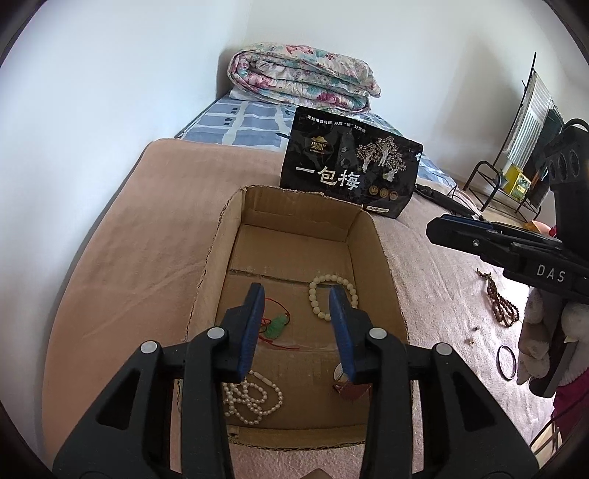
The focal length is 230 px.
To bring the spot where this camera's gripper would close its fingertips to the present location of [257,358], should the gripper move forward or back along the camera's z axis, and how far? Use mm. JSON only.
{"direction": "forward", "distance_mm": 52}

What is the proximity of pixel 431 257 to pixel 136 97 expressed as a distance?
0.61 metres

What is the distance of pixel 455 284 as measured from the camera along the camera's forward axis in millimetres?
312

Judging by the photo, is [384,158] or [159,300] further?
[384,158]

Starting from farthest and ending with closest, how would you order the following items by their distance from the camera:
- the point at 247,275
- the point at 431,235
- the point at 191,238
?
the point at 191,238 → the point at 247,275 → the point at 431,235

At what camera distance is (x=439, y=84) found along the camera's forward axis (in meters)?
1.24

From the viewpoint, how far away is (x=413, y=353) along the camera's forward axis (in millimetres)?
65

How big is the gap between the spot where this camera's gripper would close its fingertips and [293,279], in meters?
0.13

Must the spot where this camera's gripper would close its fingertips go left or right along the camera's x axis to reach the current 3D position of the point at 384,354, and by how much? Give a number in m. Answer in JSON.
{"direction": "right", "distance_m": 0.030}

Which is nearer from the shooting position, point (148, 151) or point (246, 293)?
point (246, 293)

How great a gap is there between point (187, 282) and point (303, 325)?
13.3cm

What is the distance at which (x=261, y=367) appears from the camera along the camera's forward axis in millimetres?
177

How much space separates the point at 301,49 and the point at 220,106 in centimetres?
45.2

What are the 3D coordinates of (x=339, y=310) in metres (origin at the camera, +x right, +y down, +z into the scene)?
(0.019, 0.034, 0.093)

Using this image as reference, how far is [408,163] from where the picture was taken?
353mm

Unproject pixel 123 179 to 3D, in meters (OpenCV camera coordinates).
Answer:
(-0.314, -0.096, 0.322)

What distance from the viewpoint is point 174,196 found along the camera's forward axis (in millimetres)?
319

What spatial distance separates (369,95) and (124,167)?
3.562 feet

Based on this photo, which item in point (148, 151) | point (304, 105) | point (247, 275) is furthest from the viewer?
point (304, 105)

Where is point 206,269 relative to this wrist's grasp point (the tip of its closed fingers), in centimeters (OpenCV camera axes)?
(-7.3, -0.4, 4.7)

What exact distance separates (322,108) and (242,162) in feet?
2.50

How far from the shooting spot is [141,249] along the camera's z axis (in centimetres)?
23.7

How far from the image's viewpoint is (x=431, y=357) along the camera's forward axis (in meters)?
0.06

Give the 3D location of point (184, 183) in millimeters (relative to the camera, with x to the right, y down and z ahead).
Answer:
(-188, -84, 349)

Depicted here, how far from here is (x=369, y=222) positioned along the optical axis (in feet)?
0.90

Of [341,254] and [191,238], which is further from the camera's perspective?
[341,254]

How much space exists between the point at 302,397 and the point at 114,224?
32.0 centimetres
